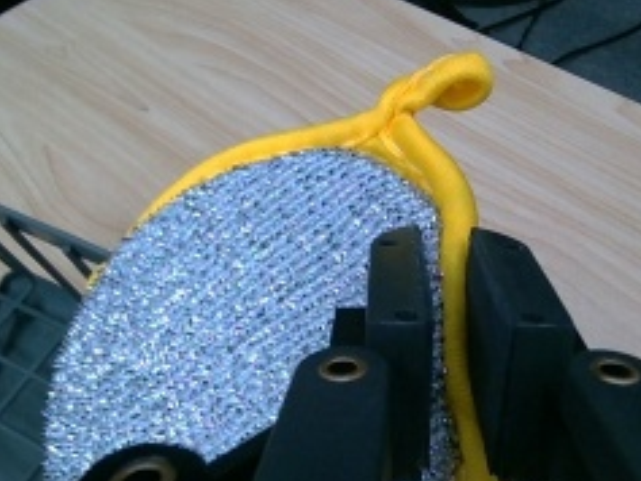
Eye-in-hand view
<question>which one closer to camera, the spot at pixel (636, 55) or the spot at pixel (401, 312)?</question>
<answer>spot at pixel (401, 312)</answer>
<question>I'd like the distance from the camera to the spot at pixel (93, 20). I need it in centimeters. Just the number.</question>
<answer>44.8</answer>
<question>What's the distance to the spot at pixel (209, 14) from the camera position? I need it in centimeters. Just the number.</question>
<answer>43.2</answer>
